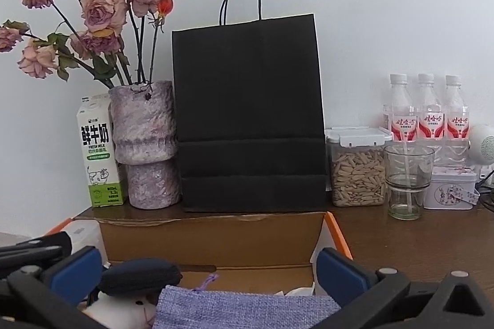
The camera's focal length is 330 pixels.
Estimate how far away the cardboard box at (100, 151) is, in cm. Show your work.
Real size ≈ 23.2 cm
Endpoints: (91, 97), (110, 205)
Apparent size = √((110 - 91)² + (205 - 97)²) = 110 px
Depth = focal length · real size / apparent size = 330 · 23.2 / 110 = 69.6 cm
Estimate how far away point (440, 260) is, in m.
0.332
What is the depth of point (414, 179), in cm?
45.8
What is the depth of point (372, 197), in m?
0.528
